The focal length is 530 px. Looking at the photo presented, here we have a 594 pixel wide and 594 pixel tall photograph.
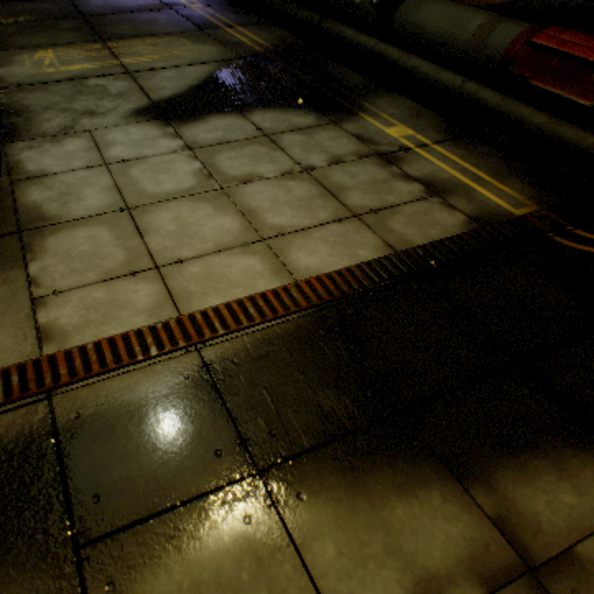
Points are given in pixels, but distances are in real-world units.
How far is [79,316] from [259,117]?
3.04 m

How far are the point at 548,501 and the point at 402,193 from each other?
2431 mm

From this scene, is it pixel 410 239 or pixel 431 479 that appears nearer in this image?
pixel 431 479

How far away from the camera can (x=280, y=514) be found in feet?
7.23

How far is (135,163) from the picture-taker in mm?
4241

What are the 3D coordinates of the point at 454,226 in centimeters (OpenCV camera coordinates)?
(111, -53, 385)

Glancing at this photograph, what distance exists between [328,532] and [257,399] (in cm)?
67

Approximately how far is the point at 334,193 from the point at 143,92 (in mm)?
2792

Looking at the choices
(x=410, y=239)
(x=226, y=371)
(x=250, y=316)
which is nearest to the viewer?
(x=226, y=371)

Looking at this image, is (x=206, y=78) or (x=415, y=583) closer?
(x=415, y=583)

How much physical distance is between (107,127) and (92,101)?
73 centimetres

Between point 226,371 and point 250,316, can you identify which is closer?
point 226,371

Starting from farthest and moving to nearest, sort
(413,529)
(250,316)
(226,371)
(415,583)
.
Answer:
1. (250,316)
2. (226,371)
3. (413,529)
4. (415,583)

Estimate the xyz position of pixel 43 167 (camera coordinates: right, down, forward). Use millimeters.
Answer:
(-2119, -1089, 4105)

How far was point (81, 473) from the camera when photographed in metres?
2.24

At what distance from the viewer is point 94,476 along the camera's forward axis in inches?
87.8

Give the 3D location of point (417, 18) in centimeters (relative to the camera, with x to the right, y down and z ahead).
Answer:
(141, -333, 608)

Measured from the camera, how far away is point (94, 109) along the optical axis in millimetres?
5039

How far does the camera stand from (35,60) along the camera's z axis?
609 cm

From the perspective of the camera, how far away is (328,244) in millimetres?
3574

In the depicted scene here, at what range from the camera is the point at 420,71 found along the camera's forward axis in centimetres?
569

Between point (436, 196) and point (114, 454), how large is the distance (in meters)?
3.00

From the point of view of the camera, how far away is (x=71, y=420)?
2.41 meters
